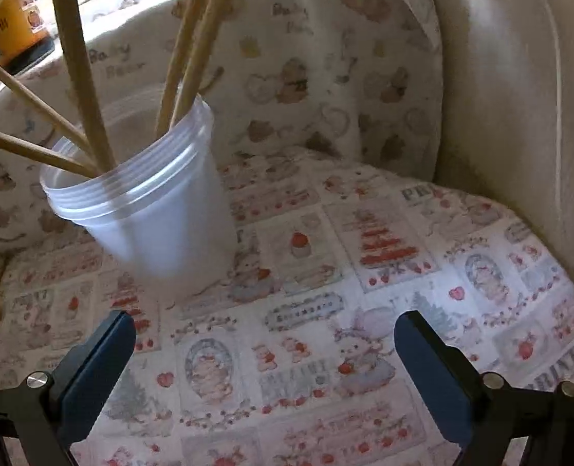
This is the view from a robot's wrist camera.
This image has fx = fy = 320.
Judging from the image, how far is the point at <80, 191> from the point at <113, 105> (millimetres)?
90 mm
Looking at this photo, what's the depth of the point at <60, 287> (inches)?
8.2 in
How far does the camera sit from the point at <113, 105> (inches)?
6.5 in
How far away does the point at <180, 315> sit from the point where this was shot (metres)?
0.181 m
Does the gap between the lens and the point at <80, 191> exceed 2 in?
Yes
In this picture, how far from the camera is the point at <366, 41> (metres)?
0.213 m
